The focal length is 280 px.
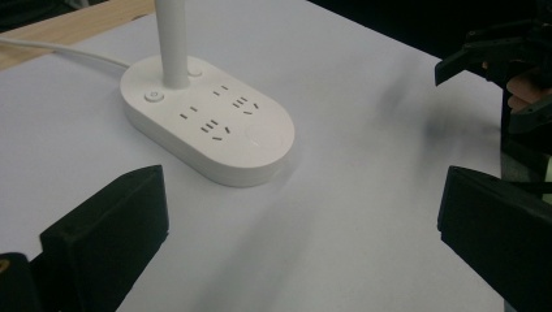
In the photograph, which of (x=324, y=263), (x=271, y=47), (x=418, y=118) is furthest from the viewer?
(x=271, y=47)

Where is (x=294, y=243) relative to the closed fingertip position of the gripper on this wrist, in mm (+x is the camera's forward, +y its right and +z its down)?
(114, 5, 63)

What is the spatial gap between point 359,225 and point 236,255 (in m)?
0.111

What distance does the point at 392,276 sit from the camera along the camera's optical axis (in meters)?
0.226

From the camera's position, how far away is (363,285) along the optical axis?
0.217m

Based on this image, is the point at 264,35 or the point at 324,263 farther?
the point at 264,35

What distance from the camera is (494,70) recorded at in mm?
297

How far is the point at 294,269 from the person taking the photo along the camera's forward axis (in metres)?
0.215

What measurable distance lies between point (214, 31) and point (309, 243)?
1.055ft

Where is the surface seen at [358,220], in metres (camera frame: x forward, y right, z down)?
(0.253, 0.074, 0.058)

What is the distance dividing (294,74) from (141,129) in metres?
0.204

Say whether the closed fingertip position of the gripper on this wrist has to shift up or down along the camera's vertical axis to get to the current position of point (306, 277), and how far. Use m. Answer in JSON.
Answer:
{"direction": "down", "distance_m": 0.084}

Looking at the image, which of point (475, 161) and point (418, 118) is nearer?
point (475, 161)

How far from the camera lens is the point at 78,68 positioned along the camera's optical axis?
0.303 metres

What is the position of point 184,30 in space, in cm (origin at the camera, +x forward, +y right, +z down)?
(23.1, -7.5, -10.3)

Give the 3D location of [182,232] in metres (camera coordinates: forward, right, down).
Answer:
(0.216, -0.071, 0.058)

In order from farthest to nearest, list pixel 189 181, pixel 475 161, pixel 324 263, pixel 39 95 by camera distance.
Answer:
pixel 475 161 > pixel 39 95 > pixel 189 181 > pixel 324 263

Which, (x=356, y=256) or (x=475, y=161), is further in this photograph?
(x=475, y=161)

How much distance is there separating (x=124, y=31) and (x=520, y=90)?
0.458m

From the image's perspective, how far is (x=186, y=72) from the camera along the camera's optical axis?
26.1cm

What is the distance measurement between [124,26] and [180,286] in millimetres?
341

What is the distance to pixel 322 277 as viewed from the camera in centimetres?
21.5

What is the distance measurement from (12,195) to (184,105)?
0.143 metres

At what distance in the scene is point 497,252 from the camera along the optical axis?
7.0cm

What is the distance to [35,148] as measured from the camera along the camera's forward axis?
0.235 metres

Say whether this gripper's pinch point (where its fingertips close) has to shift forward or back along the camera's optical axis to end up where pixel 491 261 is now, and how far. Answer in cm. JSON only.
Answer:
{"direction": "back", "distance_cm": 4.2}

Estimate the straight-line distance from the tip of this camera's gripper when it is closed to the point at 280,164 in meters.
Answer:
0.139
